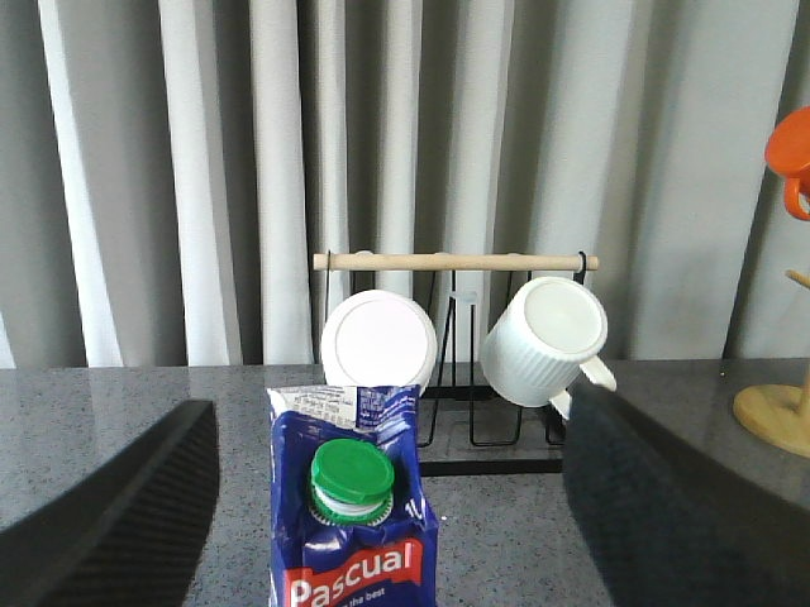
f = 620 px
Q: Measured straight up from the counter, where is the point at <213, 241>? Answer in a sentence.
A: Relative to the counter, the height of the point at <213, 241> is 15.2 centimetres.
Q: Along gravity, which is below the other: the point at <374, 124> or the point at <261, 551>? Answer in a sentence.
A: The one that's lower is the point at <261, 551>.
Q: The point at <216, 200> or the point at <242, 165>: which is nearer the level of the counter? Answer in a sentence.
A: Of the point at <216, 200> and the point at <242, 165>, the point at <216, 200> is lower.
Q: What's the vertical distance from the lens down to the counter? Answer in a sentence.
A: The camera is 33.3 centimetres above the counter.
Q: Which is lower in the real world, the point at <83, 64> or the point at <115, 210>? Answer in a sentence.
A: The one that's lower is the point at <115, 210>.
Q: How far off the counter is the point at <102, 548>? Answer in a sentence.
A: The point at <102, 548> is 28.0 centimetres above the counter.
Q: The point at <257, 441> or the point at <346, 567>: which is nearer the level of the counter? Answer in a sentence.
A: Of the point at <257, 441> and the point at <346, 567>, the point at <257, 441> is lower.
